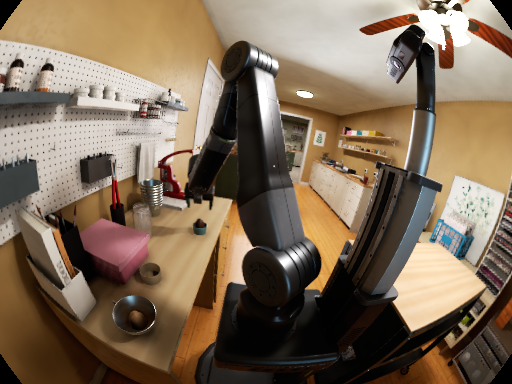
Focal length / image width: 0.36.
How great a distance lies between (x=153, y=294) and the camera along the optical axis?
0.437 meters

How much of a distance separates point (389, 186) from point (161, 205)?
998mm

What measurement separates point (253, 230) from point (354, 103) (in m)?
4.195

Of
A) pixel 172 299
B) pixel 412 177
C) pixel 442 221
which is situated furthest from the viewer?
pixel 442 221

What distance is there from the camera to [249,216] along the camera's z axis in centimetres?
31.3

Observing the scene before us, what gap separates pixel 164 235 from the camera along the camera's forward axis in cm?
74.6

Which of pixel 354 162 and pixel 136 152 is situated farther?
pixel 354 162

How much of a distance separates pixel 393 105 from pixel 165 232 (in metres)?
3.879

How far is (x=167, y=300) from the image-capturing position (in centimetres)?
43.4

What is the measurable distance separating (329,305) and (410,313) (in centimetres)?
28.0

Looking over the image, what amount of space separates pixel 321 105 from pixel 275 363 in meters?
5.232

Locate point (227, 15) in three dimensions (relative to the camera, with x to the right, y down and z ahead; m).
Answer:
(-0.273, -1.689, 1.146)

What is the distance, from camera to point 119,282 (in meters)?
0.418

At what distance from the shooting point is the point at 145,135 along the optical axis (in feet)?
2.975

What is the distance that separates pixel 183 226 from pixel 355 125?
4.730 meters

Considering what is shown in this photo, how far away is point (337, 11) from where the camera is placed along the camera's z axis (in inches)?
32.49

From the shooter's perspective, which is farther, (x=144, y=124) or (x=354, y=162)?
(x=354, y=162)

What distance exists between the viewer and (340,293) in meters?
0.349

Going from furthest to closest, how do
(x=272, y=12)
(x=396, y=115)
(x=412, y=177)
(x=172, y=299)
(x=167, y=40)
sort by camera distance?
(x=396, y=115) > (x=272, y=12) > (x=167, y=40) > (x=172, y=299) > (x=412, y=177)

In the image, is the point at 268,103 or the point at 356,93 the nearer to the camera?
the point at 268,103

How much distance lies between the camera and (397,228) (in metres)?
0.241

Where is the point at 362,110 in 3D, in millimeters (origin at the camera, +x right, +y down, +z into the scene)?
(2581, -1975, 3591)

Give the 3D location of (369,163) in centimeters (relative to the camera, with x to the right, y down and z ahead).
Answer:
(242.2, -60.8, 334.1)
